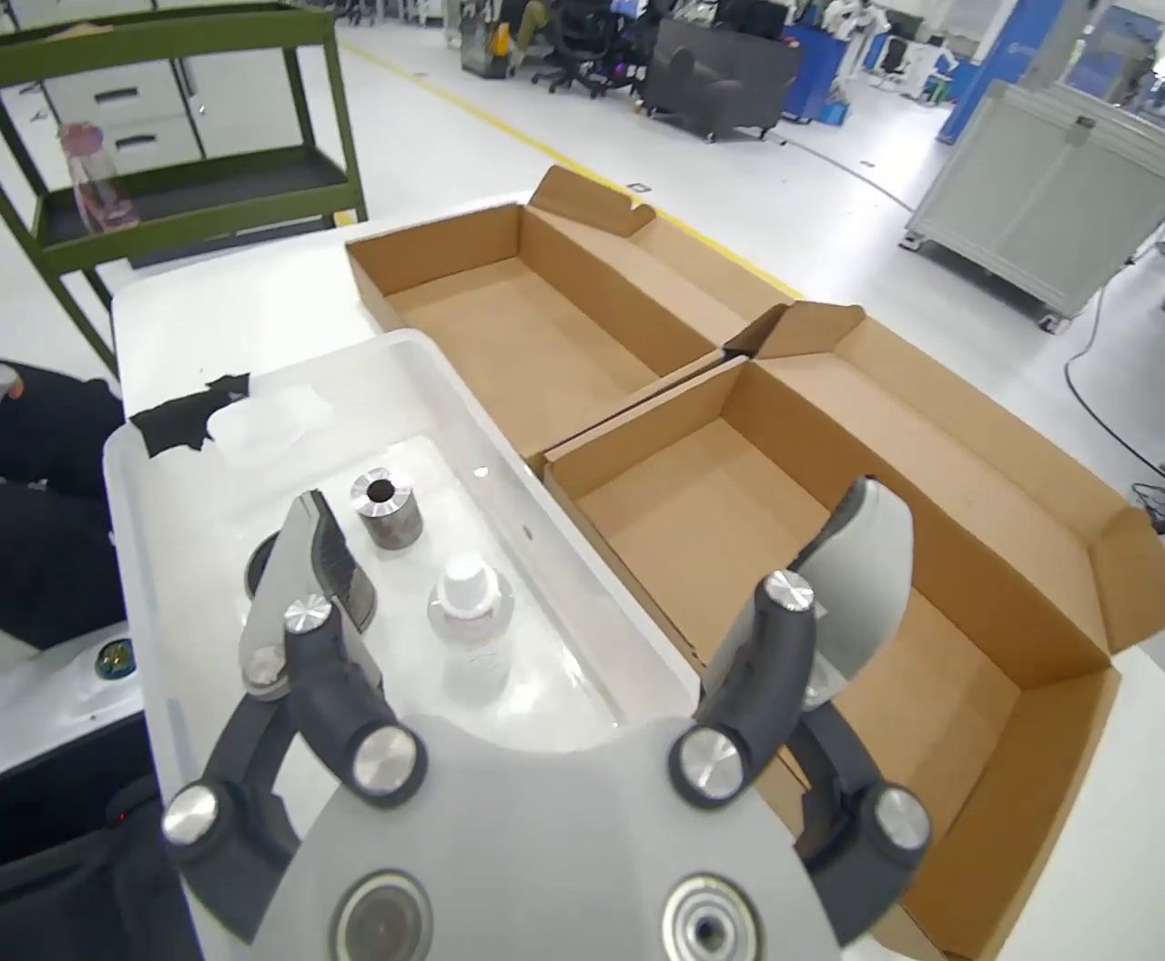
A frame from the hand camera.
Give an estimate of the overall length of the cylinder. Answer in meters. Round it. Just the number. 0.06
The cylinder or the green cart, farther from camera? green cart
